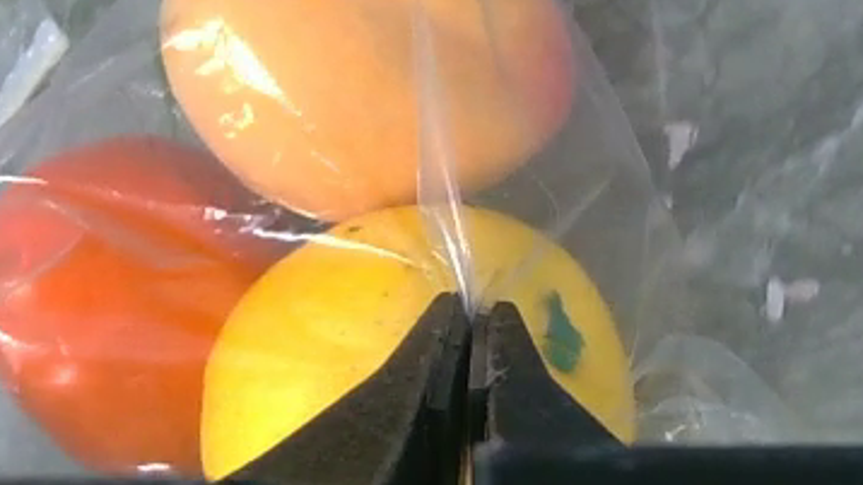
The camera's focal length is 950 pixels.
the yellow fruit @ (314, 329) lateral offset from jaws: left 1.2 in
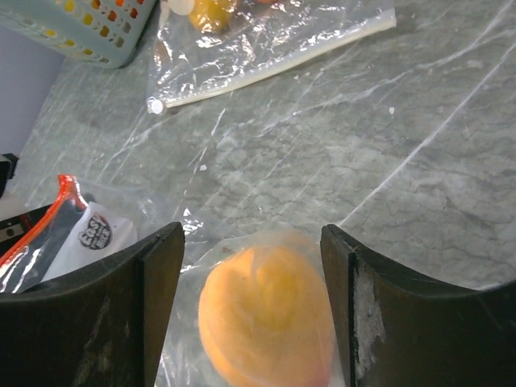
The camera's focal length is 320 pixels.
the yellow fruit @ (210, 15) lateral offset from jaws: left 2.0 in
